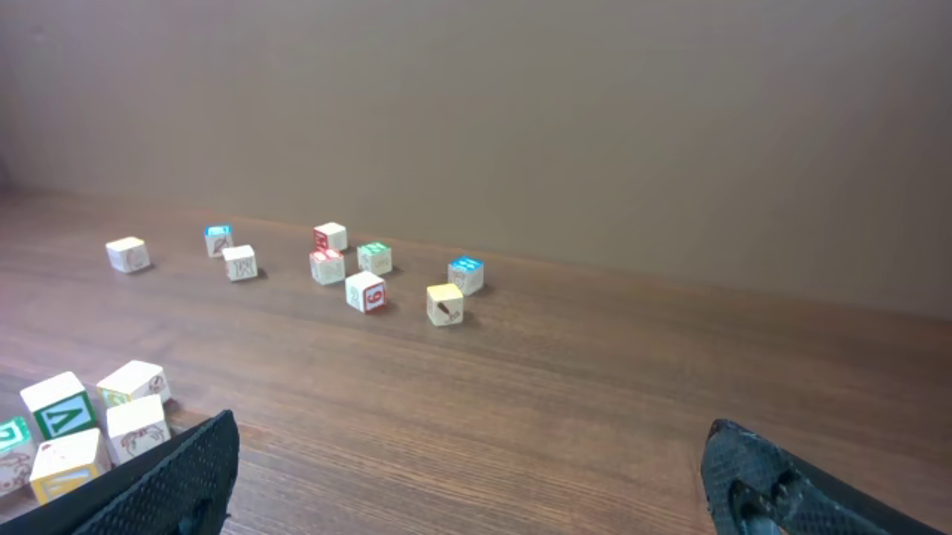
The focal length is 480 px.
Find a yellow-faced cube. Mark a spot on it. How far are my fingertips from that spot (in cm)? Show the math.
Where the fingertips would meet: pixel (470, 442), depth: about 9.5 cm
Yellow-faced cube: pixel (444, 296), depth: about 47.6 cm
Forward = object depth - fingertip depth = 47.6 - 9.5 = 38.1 cm
Right of the fingertips: about -2.7 cm
Down from the fingertips: about -0.5 cm
Distance = sqrt(forward^2 + right^2 + down^2) = sqrt(38.1^2 + (-2.7)^2 + (-0.5)^2) = 38.2 cm
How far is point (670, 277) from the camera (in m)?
0.597
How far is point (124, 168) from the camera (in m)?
0.771
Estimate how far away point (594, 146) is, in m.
0.560
